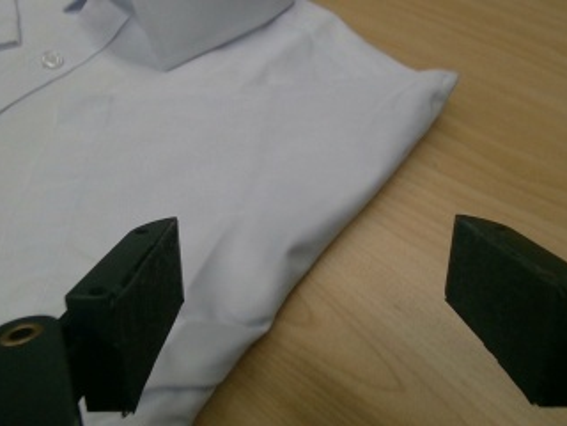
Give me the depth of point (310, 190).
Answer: Estimated at 18.1cm.
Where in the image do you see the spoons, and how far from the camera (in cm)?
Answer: I can't see the spoons here.
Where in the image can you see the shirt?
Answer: (126, 160)
